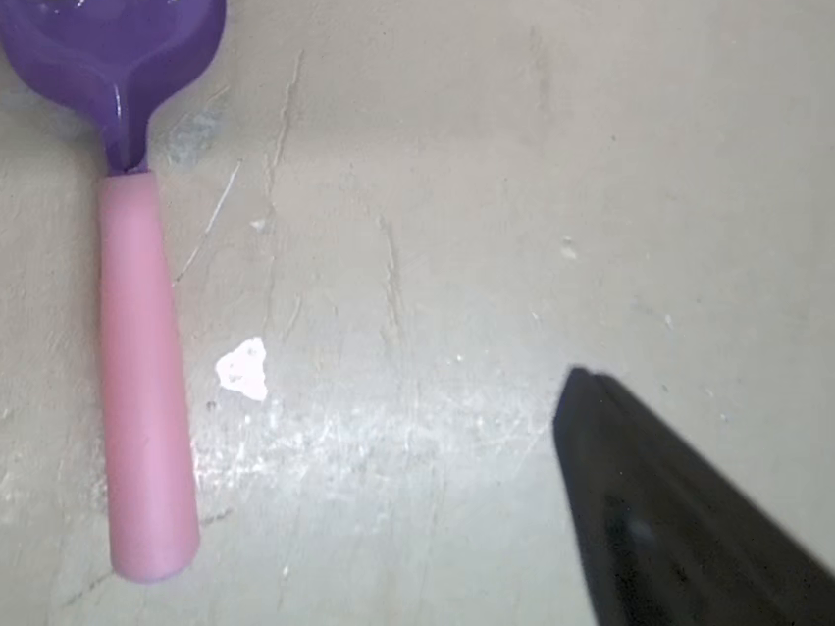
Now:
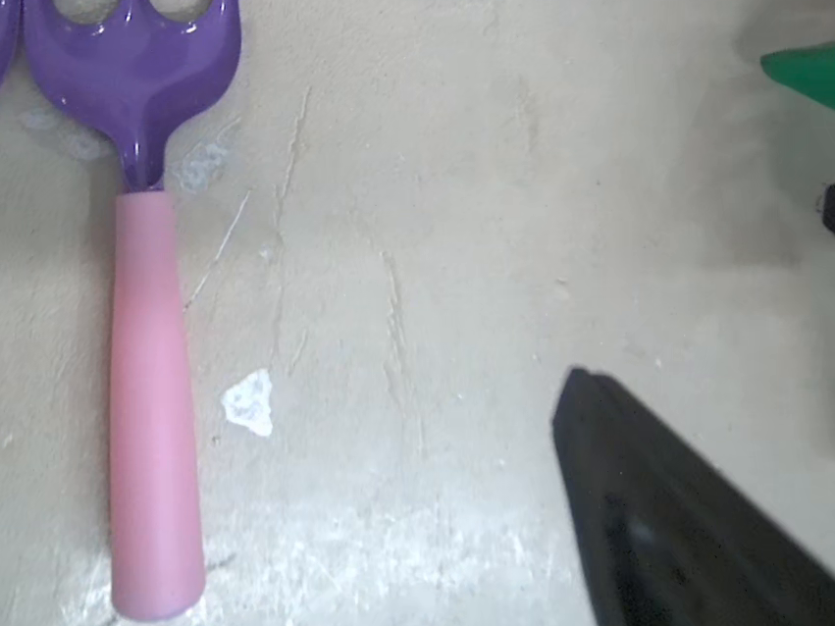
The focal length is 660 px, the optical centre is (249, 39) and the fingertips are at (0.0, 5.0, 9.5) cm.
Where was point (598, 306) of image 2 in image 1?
[606, 264]
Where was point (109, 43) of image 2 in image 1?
[86, 18]
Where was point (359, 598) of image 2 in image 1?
[354, 545]
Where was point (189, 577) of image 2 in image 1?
[183, 543]
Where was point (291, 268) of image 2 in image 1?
[285, 237]
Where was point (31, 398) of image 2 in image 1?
[28, 372]
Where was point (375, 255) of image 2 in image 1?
[371, 221]
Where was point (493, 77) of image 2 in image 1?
[502, 29]
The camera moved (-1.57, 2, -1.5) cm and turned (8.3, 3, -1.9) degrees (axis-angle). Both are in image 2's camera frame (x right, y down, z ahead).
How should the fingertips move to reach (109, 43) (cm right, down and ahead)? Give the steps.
Match in image 1: (86, 18)
Lens distortion: small
Without the rotation = (86, 18) rotated by (-8.3, -3, 1.9) degrees = (47, 108)
Disparity in y = 108 - 43 = 65 px
Pixels from centre = 108 - 39 = 69 px
Depth = (focal length · move down - pixels from centre · move ahead) / disparity = (660 · 2 - 69 · (-1.5)) / 65 = (1320 - (-103.5)) / 65 = 1423.5 / 65 = 21.9 cm
Right of the camera = (x - centre x) · depth / focal length = (109 - 249) · 21.9 / 660 = -4.6 cm
Down from the camera = (y - centre y) · depth / focal length = (43 - 39) · 21.9 / 660 = 0.1 cm
Offset = (right, down, depth) - fingertips = (-4.6, 0.1, 21.9) - (0.0, 5.0, 9.5) = (-4.6, -4.9, 12.4) cm
Between the fingers? no
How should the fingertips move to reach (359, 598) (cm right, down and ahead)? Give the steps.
Match in image 1: (354, 545)
Lens distortion: small
Without the rotation = (354, 545) rotated by (-8.3, -3, 1.9) degrees = (310, 716)
Disparity in y = 716 - 598 = 118 px
Pixels from centre = 716 - 39 = 677 px
Depth = (focal length · move down - pixels from centre · move ahead) / disparity = (660 · 2 - 677 · (-1.5)) / 118 = (1320 - (-1015.5)) / 118 = 2335.5 / 118 = 19.8 cm
Right of the camera ≈ 3.3 cm
Down from the camera ≈ 15.7 cm
Offset = (right, down, depth) - fingertips = (3.3, 15.7, 19.8) - (0.0, 5.0, 9.5) = (3.3, 10.7, 10.3) cm
Between the fingers? no
